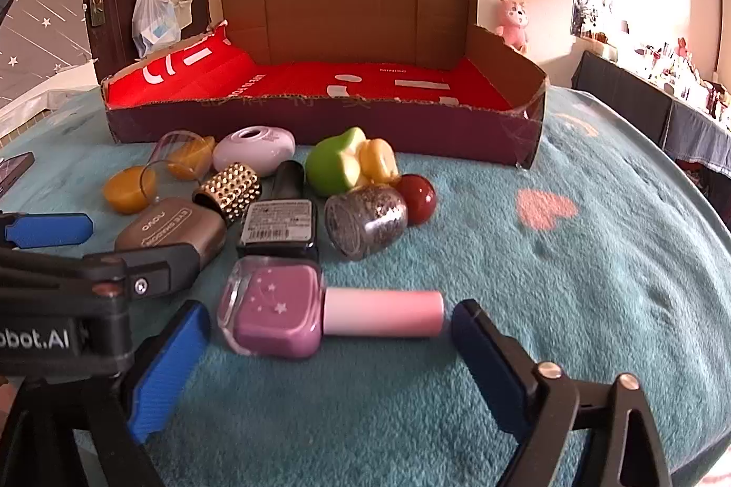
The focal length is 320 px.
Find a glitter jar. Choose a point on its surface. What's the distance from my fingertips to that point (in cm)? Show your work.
Where the fingertips would meet: at (331, 303), depth ≈ 12.9 cm
Glitter jar: at (364, 220), depth ≈ 13.3 cm
Forward = object depth − fingertip depth = 13.3 − 12.9 = 0.4 cm
Right of the fingertips ≈ 1.4 cm
Down from the fingertips ≈ -3.4 cm
Distance = √(forward² + right² + down²) = √(0.4² + 1.4² + (-3.4)²) = 3.7 cm
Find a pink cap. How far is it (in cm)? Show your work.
Pixel: (350, 310)
Edges: (382, 337), (384, 290)
Size in pixels = √((384 − 382)² + (337 − 290)²) = 47 px
Real size ≈ 1.6 cm
Depth = focal length × real size / size in pixels = 320 × 1.6 / 47 = 10.9 cm
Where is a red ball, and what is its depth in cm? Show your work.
Pixel: (417, 192)
Edges: (409, 174), (426, 221)
Size in pixels = √((426 − 409)² + (221 − 174)²) = 50 px
Real size ≈ 2.4 cm
Depth = focal length × real size / size in pixels = 320 × 2.4 / 50 = 15.4 cm
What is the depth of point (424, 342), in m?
0.109
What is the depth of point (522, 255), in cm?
13.9
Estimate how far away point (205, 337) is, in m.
0.105
